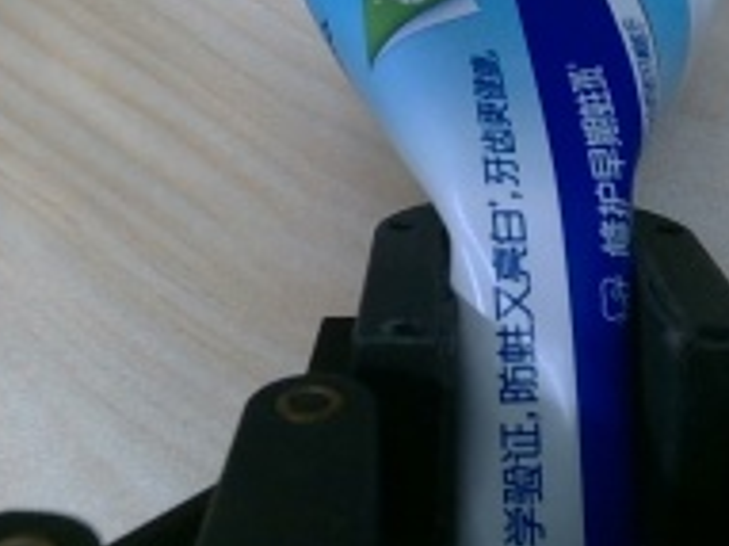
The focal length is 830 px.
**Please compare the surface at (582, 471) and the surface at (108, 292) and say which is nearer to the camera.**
surface at (582, 471)

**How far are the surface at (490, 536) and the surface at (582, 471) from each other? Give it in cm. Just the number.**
1.0

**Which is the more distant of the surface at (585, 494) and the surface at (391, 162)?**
surface at (391, 162)

